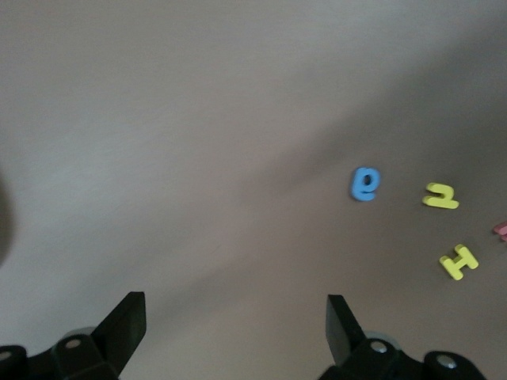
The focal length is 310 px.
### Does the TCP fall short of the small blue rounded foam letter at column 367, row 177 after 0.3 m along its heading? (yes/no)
no

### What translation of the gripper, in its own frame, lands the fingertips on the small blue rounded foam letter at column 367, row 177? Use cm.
right by 12.3 cm, then up by 6.5 cm, then forward by 15.3 cm

